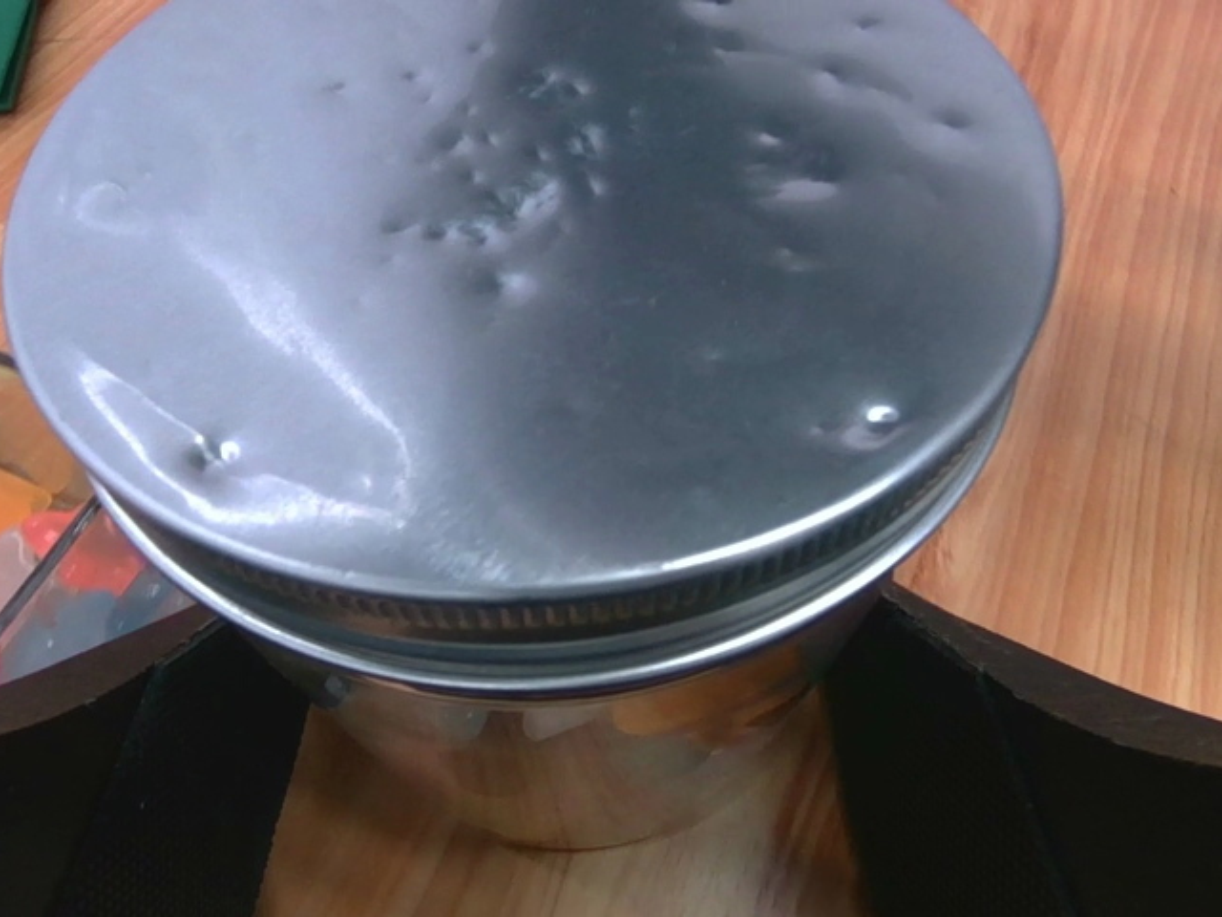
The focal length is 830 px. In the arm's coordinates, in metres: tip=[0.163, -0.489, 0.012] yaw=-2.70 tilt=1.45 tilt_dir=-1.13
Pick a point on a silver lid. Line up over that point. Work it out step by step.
Silver lid: at (527, 295)
Where the gripper would land: (566, 568)
Offset right in the picture ~ 0.003 m
Offset up in the picture ~ -0.022 m (measured parallel to the ground, though from here the point appears above the landing spot)
Picture right, in the arm's axes = (cos(yaw), sin(yaw)) = (cos(-2.70), sin(-2.70)) = (-0.904, -0.427)
Picture up, in the arm's axes = (-sin(yaw), cos(yaw)) = (0.427, -0.904)
Move = offset right * picture right + offset up * picture up = 0.003 * (-0.904, -0.427) + (-0.022) * (0.427, -0.904) = (-0.012, 0.019) m
Target = tip + move = (0.163, -0.489) + (-0.012, 0.019) = (0.151, -0.470) m
Distance to move = sqrt((-0.012)**2 + 0.019**2) = 0.022 m
Lined up before the move (within 0.02 m)? 0.022 >= 0.02, so no
